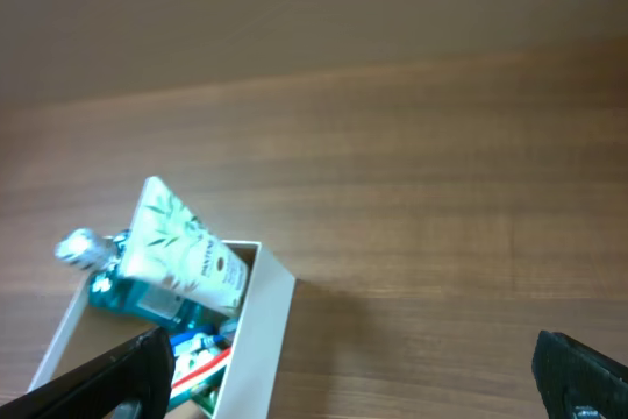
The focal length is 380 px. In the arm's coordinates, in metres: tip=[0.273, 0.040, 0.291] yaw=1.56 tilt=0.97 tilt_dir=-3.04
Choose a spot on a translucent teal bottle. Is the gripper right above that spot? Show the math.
Translucent teal bottle: pixel (91, 251)
Spot straight below the gripper: (415, 407)
Error right in the picture ≈ -0.249 m
Error up in the picture ≈ 0.103 m
Picture right, in the arm's axes = (cos(yaw), sin(yaw)) = (cos(1.56), sin(1.56)) = (0.011, 1.000)
Picture up, in the arm's axes = (-sin(yaw), cos(yaw)) = (-1.000, 0.011)
Move = error right × picture right + error up × picture up = -0.249 × (0.011, 1.000) + 0.103 × (-1.000, 0.011) = (-0.106, -0.248) m
Target = tip + move = (0.273, 0.040) + (-0.106, -0.248) = (0.167, -0.208) m
Distance to move = √((-0.106)² + (-0.248)²) = 0.270 m
Lined up (within 0.02 m)? 0.270 ≥ 0.02, so no
